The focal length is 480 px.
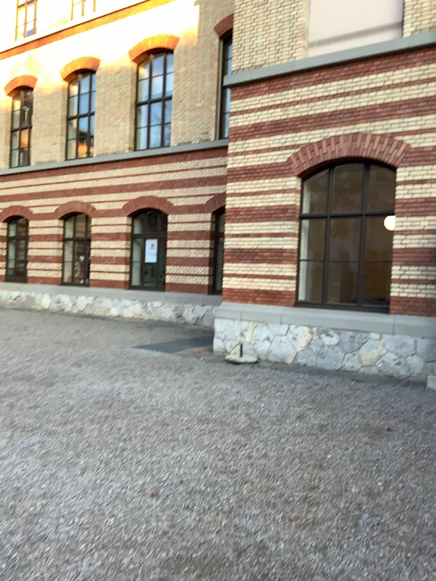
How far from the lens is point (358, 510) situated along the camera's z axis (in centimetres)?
324

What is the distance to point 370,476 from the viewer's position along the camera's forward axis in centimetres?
376

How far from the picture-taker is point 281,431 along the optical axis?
15.0 feet

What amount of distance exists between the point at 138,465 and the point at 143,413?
1.00m

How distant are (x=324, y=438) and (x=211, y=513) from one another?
5.34 feet

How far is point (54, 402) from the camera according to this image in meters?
4.89

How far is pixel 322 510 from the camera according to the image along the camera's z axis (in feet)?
10.6

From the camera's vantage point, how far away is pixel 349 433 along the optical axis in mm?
4516

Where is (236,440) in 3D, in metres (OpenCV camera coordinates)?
(0.17, 1.41, 4.36)

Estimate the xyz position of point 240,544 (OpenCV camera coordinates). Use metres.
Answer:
(0.14, 1.54, 2.84)

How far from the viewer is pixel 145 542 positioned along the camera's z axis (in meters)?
2.83

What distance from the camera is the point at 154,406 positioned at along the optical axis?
16.3 feet

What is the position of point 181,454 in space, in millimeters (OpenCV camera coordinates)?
(-299, 1433, 4066)

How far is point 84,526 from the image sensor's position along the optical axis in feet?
9.78
